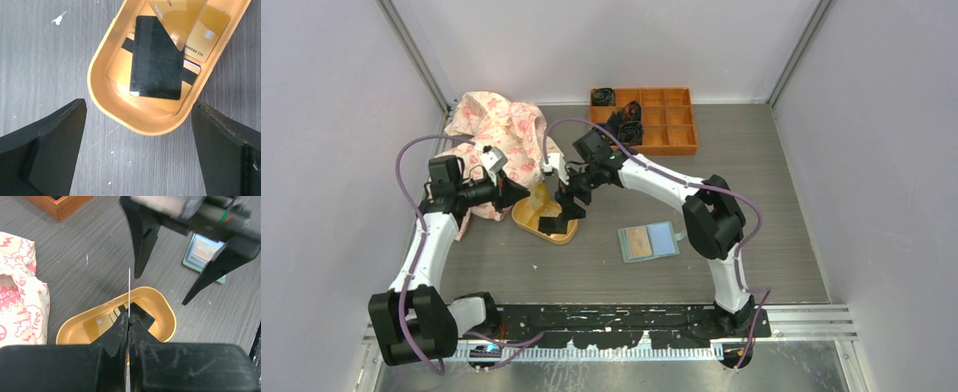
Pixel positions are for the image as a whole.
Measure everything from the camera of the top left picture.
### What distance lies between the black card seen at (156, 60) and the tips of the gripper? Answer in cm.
10.1

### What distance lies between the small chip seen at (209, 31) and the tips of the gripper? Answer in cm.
12.8

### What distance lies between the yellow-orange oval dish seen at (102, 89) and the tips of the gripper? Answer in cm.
10.2

